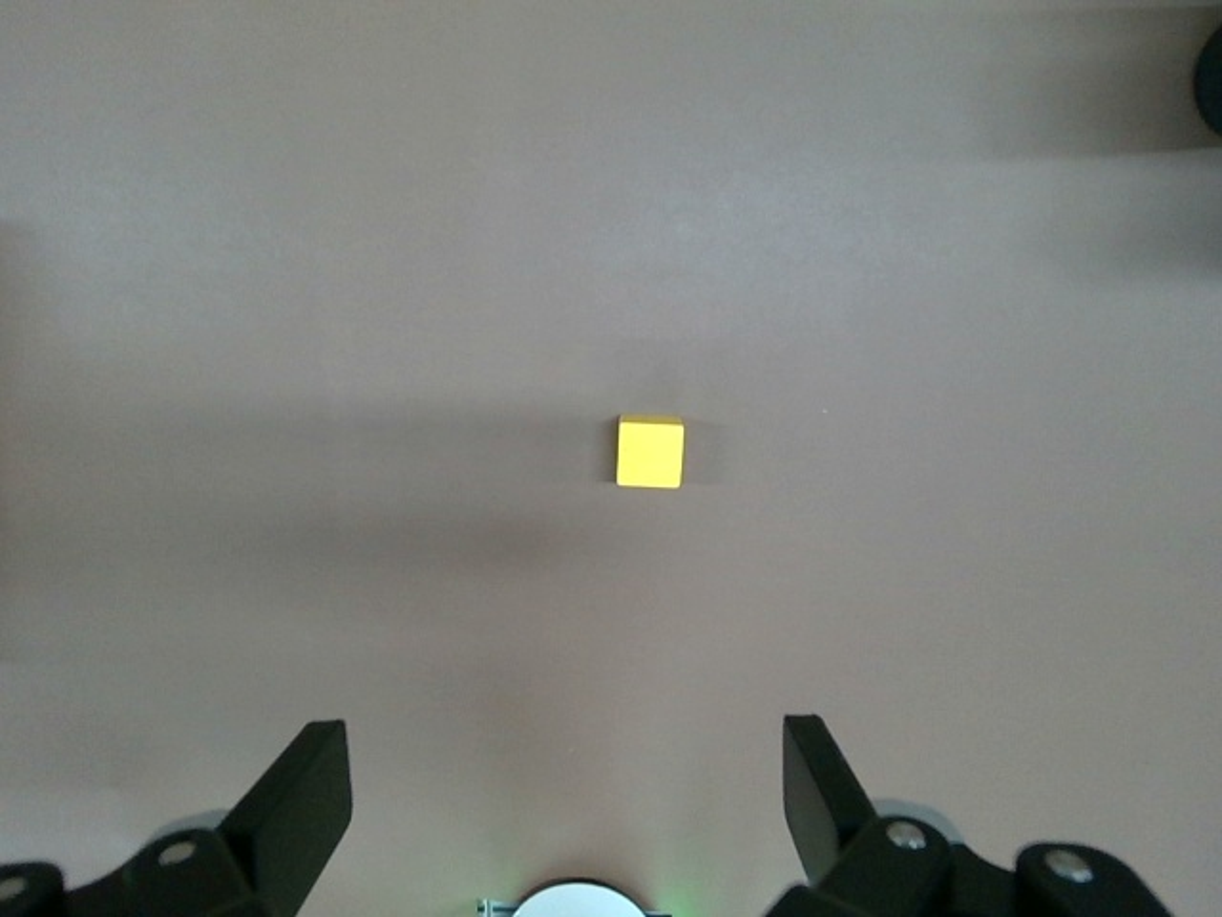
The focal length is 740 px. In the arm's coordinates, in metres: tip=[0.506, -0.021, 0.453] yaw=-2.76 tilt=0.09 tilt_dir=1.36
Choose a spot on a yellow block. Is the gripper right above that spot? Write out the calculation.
Yellow block: pixel (652, 440)
Where the gripper would land: (623, 437)
Error right in the image ≈ 0.022 m
Error up in the image ≈ -0.002 m
Image right, in the arm's axes = (cos(yaw), sin(yaw)) = (cos(-2.76), sin(-2.76)) = (-0.928, -0.372)
Image up, in the arm's axes = (-sin(yaw), cos(yaw)) = (0.372, -0.928)
Move = error right × image right + error up × image up = 0.022 × (-0.928, -0.372) + (-0.002) × (0.372, -0.928) = (-0.021, -0.006) m
Target = tip + move = (0.506, -0.021) + (-0.021, -0.006) = (0.485, -0.027) m
Distance to move = √((-0.021)² + (-0.006)²) = 0.022 m
Lined up (within 0.02 m)? 0.022 ≥ 0.02, so no
